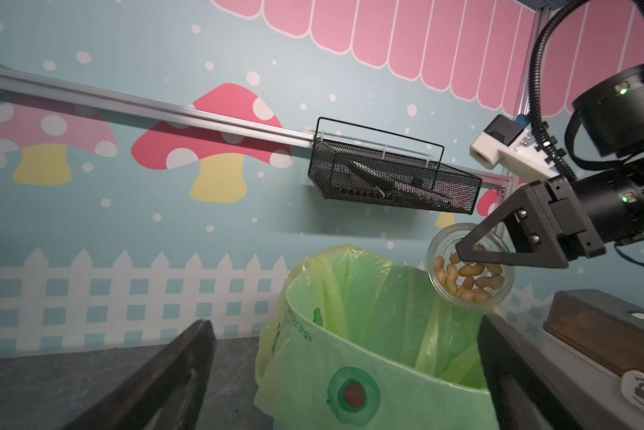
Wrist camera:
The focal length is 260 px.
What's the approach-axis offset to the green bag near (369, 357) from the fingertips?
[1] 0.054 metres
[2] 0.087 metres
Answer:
[1]
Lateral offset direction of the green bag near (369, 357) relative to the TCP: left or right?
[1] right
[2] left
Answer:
[1]
